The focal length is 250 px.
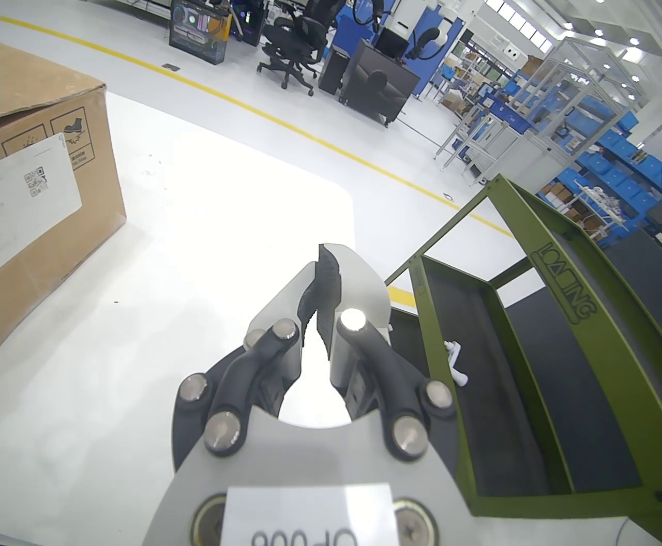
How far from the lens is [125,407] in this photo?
210mm

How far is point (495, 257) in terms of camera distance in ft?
7.200

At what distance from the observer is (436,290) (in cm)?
80.6

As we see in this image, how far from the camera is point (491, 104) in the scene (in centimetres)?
236.6

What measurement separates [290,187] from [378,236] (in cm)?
124.1

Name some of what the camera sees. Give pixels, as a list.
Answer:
- box (45, 156)

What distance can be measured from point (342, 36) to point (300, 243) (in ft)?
12.625

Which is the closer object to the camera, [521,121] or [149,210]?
[149,210]

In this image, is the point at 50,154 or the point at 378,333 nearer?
the point at 378,333

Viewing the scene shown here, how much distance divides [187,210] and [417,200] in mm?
2195

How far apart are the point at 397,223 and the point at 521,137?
211.6cm

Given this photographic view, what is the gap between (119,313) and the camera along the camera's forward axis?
0.251m

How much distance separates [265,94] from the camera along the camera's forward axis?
7.321 feet

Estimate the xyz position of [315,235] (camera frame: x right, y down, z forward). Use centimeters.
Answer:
(-1.4, -5.1, 44.4)

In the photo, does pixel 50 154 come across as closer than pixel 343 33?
Yes

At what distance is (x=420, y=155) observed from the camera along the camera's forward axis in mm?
2968

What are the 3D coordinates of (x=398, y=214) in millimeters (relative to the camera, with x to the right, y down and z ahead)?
(594, -393, 1939)

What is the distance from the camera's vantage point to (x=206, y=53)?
7.066ft
